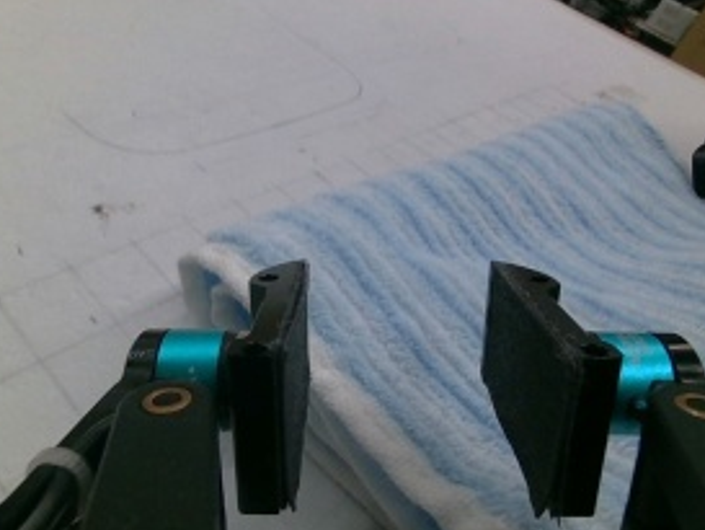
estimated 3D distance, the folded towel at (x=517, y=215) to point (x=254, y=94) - 0.127 m
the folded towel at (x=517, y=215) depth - 0.212 m
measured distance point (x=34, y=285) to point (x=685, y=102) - 0.451 m
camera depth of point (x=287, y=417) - 0.075 m
